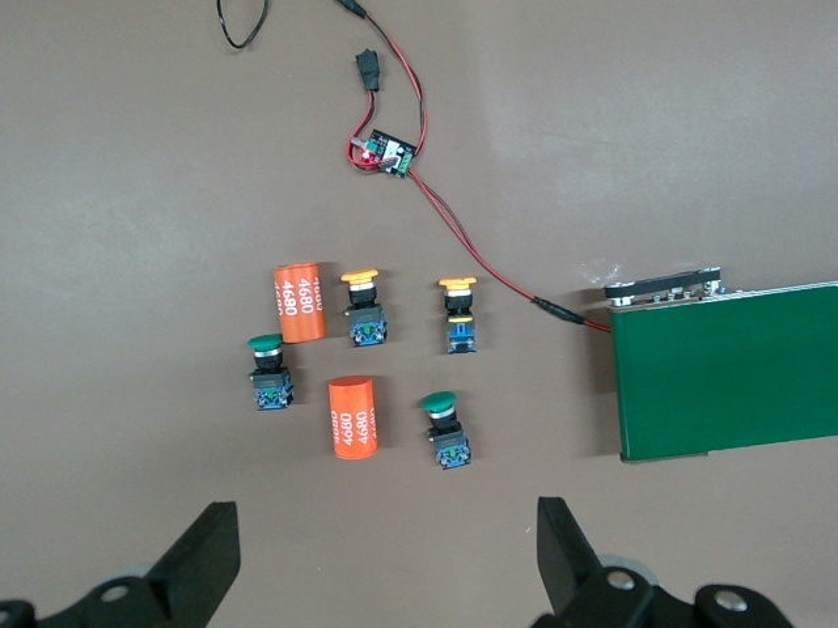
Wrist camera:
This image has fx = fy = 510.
Question: Give the position of the orange cylinder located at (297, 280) in the camera frame (x right, y up, z backward), in cm.
Answer: (-12.7, 4.0, -51.6)

